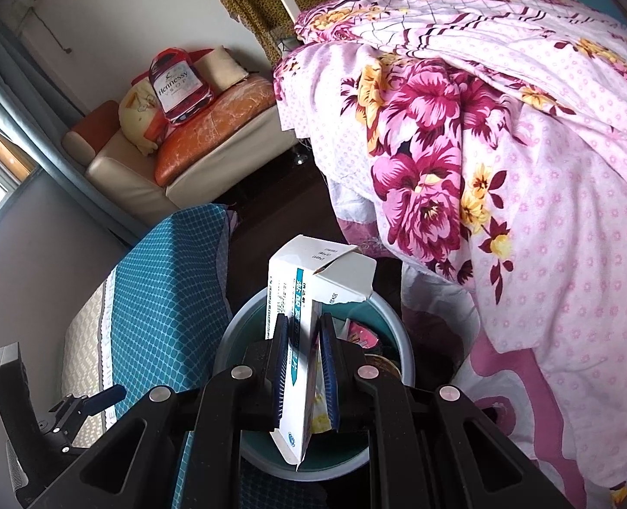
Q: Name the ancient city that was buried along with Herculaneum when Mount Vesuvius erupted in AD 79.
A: The city was Pompeii.
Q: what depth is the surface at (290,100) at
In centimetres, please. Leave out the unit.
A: 47.4
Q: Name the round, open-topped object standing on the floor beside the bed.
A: It is a bin with some rubbish inside.
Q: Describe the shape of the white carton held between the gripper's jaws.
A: It is a long, narrow rectangular box with its end flaps open.
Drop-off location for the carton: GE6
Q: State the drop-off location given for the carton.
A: The carton's drop-off location is GE6.
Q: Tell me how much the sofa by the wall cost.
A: I can't tell what the sofa cost from a photo.
